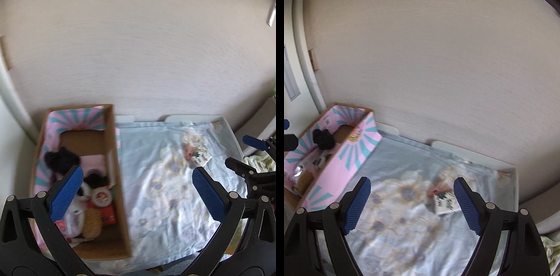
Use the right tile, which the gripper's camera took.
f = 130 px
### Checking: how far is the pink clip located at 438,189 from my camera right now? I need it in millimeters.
Around 310 millimeters.

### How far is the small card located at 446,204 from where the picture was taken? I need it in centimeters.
It's about 28.2 centimeters away.

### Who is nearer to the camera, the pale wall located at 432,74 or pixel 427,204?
Looks like the pale wall located at 432,74.

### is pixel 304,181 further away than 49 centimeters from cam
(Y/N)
N.

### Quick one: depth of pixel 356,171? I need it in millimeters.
I'd say 316 millimeters.

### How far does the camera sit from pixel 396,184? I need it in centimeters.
Maybe 32.2 centimeters.

